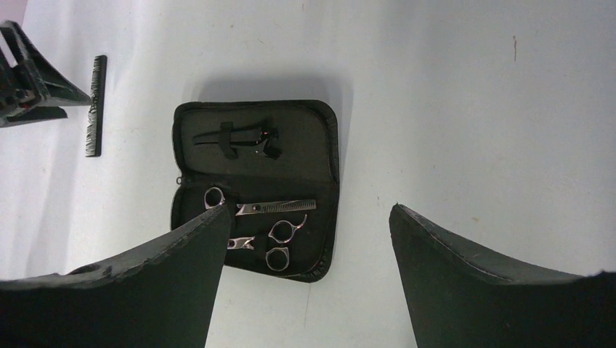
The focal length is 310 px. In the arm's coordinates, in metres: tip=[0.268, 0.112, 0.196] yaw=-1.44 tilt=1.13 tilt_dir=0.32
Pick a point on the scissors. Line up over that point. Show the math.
Scissors: at (238, 243)
Spot straight below the gripper: (378, 226)
Gap right in the image ~ -0.157 m
Gap up in the image ~ -0.016 m
Image right, in the arm's axes = (cos(yaw), sin(yaw)) = (cos(-1.44), sin(-1.44)) = (0.130, -0.991)
Image up, in the arm's axes = (-sin(yaw), cos(yaw)) = (0.991, 0.130)
Move = gap right * image right + gap up * image up = -0.157 * (0.130, -0.991) + (-0.016) * (0.991, 0.130) = (-0.036, 0.154) m
Target = tip + move = (0.268, 0.112) + (-0.036, 0.154) = (0.232, 0.266) m
Distance to move = sqrt((-0.036)**2 + 0.154**2) = 0.158 m
Lined up before moving (within 0.02 m)? 0.158 >= 0.02, so no
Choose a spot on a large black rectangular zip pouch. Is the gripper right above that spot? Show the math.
Large black rectangular zip pouch: at (255, 179)
Spot straight below the gripper: (378, 226)
Gap right in the image ~ -0.138 m
Gap up in the image ~ 0.057 m
Image right, in the arm's axes = (cos(yaw), sin(yaw)) = (cos(-1.44), sin(-1.44)) = (0.130, -0.991)
Image up, in the arm's axes = (-sin(yaw), cos(yaw)) = (0.991, 0.130)
Move = gap right * image right + gap up * image up = -0.138 * (0.130, -0.991) + 0.057 * (0.991, 0.130) = (0.039, 0.144) m
Target = tip + move = (0.268, 0.112) + (0.039, 0.144) = (0.307, 0.256) m
Distance to move = sqrt(0.039**2 + 0.144**2) = 0.149 m
Lined up (within 0.02 m)? 0.149 >= 0.02, so no
